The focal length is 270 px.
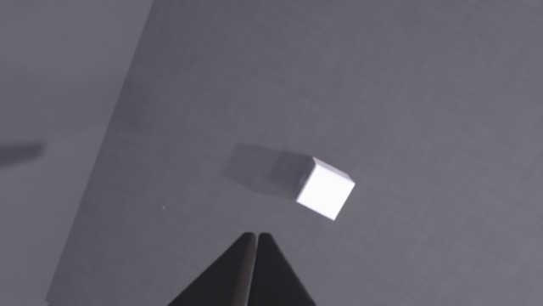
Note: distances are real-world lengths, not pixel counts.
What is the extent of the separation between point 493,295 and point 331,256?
15.8 cm

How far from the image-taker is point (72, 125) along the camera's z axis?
21.4 cm

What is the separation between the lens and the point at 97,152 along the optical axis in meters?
0.263

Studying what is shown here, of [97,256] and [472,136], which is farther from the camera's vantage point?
[97,256]

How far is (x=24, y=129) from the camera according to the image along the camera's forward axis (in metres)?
0.175

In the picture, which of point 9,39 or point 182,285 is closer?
point 9,39

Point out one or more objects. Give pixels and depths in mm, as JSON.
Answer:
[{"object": "block", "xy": [323, 188], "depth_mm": 219}]

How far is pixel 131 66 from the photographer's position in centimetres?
24.8

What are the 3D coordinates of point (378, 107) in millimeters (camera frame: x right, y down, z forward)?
(94, -40, 239)

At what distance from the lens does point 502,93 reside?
23.1 centimetres

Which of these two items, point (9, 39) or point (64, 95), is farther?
point (64, 95)

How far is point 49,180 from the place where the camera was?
0.218 metres

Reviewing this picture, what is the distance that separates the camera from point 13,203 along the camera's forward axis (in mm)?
195

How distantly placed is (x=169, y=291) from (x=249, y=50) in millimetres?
252

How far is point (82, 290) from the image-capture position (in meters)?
0.290

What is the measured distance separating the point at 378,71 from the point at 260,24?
0.110 meters

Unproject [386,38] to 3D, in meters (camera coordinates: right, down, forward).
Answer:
(0.097, -0.096, 0.230)
